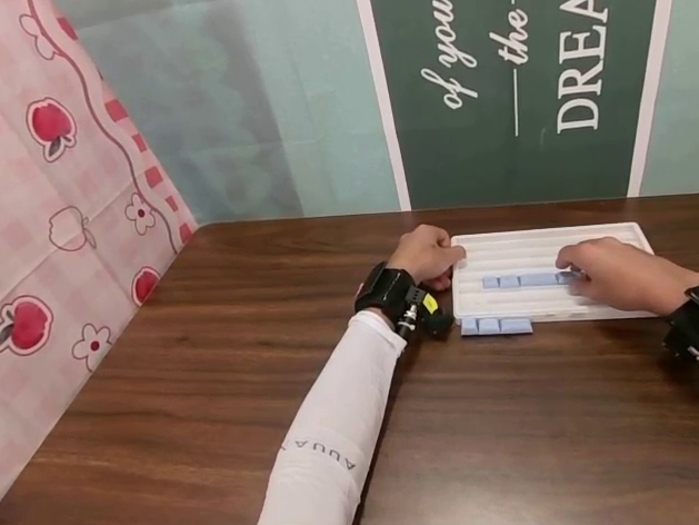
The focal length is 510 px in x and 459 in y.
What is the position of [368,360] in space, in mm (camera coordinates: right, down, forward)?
(18, 98, 470)

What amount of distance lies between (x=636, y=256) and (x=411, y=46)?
0.36 meters

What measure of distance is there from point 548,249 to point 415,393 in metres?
0.26

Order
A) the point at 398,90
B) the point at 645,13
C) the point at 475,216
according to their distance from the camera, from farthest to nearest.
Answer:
1. the point at 475,216
2. the point at 398,90
3. the point at 645,13

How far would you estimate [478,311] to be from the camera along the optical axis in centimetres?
56.0

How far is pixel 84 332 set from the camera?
2.072ft

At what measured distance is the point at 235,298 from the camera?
681mm

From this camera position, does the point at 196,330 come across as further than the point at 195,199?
No

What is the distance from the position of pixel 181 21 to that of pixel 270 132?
0.18 metres

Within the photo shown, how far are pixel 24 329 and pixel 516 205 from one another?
2.016 feet

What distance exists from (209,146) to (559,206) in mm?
499

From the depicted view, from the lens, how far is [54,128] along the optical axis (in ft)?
1.95

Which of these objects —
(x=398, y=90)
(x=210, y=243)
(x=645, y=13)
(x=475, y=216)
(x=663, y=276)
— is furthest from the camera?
(x=210, y=243)

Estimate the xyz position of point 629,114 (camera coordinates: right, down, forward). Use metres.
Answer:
(0.342, -0.199, 0.600)

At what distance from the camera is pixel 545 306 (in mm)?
544

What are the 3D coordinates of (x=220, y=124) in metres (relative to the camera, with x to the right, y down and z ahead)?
(-0.176, -0.210, 0.703)

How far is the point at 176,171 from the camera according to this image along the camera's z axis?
77.1cm

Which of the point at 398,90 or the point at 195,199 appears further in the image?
the point at 195,199

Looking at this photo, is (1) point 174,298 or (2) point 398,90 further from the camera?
(1) point 174,298

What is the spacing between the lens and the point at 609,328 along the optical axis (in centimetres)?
51.5

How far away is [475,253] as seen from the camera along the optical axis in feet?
2.06

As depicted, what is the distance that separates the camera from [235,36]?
0.61 metres

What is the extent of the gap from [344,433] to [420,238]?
26.5 cm
